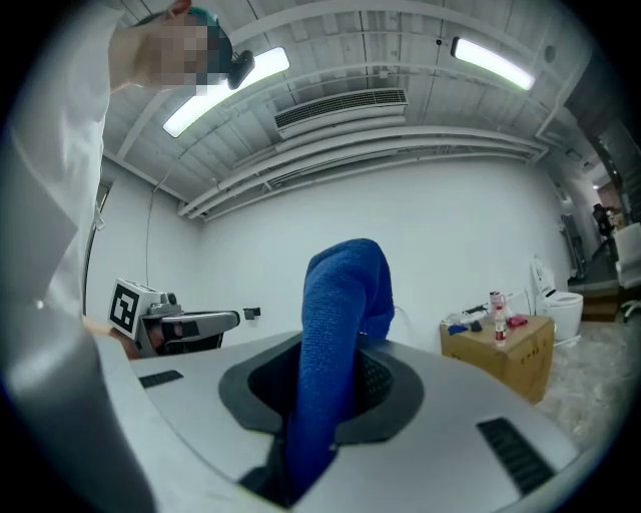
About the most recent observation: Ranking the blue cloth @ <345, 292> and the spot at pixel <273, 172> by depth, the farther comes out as the spot at pixel <273, 172>.
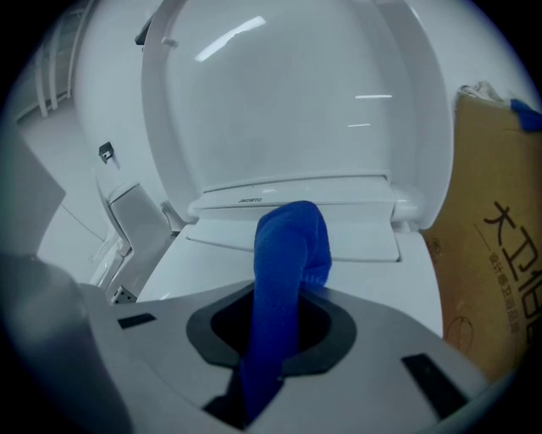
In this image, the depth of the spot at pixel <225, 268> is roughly 0.5 feet.
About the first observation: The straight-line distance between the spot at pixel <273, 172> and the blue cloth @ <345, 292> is 6.0 feet.
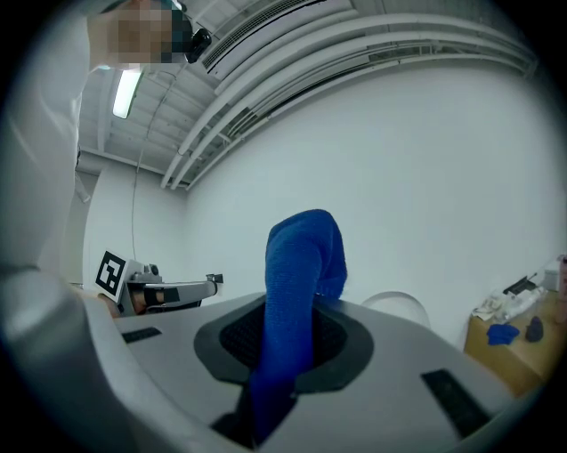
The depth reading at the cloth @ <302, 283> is 0.3 feet.
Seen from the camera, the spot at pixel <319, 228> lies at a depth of 0.3 feet.
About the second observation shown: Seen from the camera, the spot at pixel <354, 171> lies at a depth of 0.4 feet.
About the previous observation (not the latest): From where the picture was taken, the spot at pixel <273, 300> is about 0.2 feet away.
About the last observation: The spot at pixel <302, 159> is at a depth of 3.0 feet.
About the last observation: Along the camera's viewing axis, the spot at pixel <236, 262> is 3.8 feet out.
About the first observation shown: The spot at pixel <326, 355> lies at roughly 0.2 feet from the camera.
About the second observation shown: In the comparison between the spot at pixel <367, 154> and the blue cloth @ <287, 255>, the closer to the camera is the blue cloth @ <287, 255>.
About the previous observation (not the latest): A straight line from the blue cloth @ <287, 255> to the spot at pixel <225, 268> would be 0.3 feet long.
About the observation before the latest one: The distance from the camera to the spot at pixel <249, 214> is 0.6 feet.
